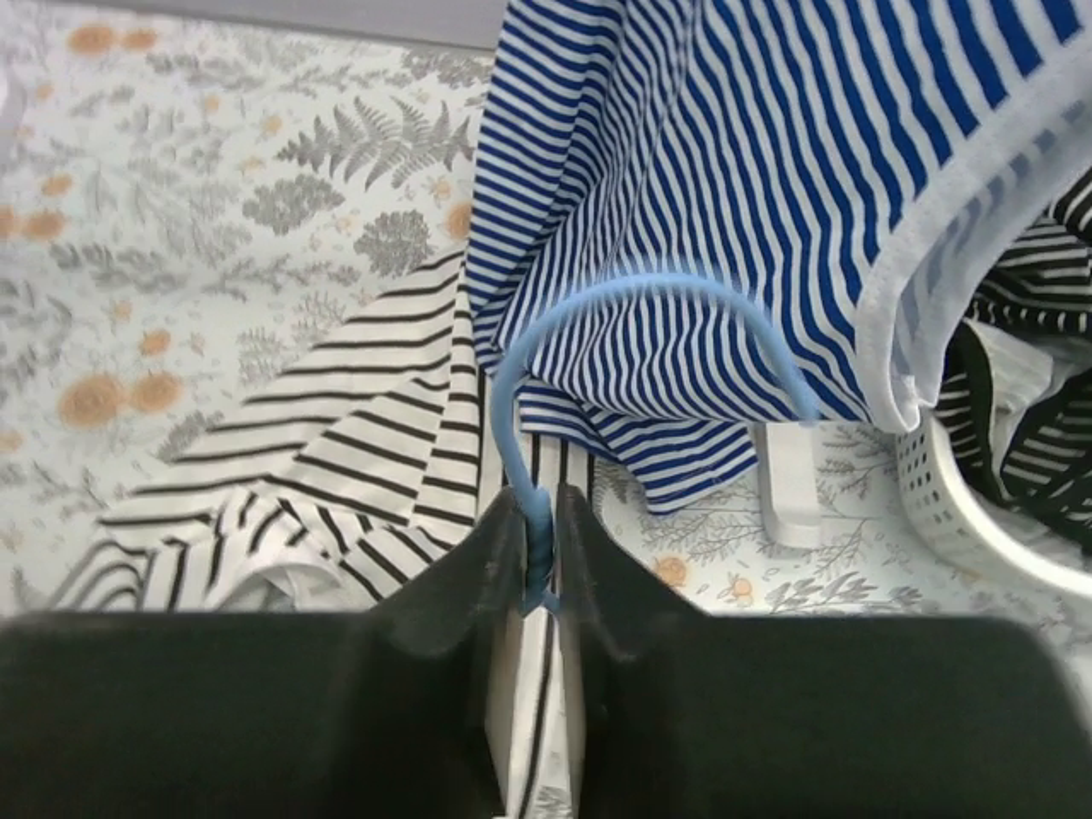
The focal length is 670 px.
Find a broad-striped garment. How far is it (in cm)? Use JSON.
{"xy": [843, 157], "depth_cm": 21.4}
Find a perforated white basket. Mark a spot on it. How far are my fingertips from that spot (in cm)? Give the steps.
Where the fingertips would meet: at (540, 503), depth ≈ 14.9 cm
Perforated white basket: at (952, 521), depth ≈ 36.6 cm
Forward = object depth − fingertip depth = 36.6 − 14.9 = 21.7 cm
Right of the fingertips ≈ 22.5 cm
Down from the fingertips ≈ 3.8 cm
Distance = √(forward² + right² + down²) = √(21.7² + 22.5² + 3.8²) = 31.5 cm
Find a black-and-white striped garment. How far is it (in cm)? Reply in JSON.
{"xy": [354, 470], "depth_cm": 40.7}
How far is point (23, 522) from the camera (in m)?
0.40
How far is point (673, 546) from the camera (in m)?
0.41
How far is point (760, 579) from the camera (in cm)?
40.5
